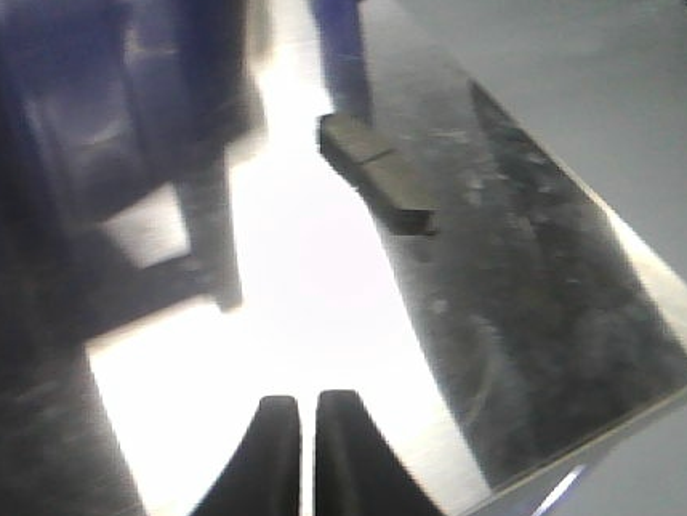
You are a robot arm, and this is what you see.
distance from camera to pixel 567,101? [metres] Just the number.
2.050
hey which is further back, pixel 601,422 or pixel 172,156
pixel 172,156
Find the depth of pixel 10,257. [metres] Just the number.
0.420
